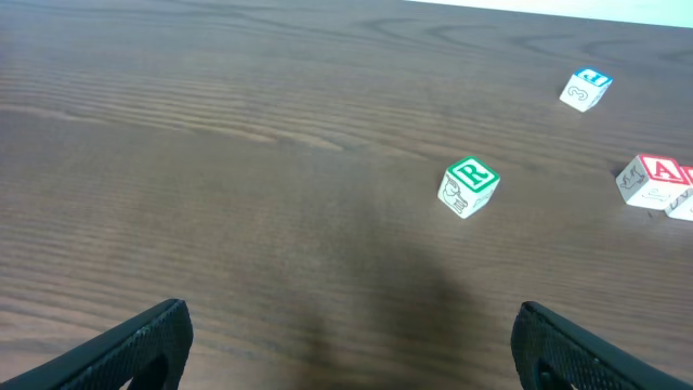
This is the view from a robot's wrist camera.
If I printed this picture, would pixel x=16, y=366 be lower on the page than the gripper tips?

Yes.

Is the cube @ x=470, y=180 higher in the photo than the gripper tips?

Yes.

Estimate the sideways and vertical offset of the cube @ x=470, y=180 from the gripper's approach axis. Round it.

Right 9 centimetres; down 3 centimetres.

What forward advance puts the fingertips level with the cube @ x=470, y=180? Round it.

~16 centimetres.

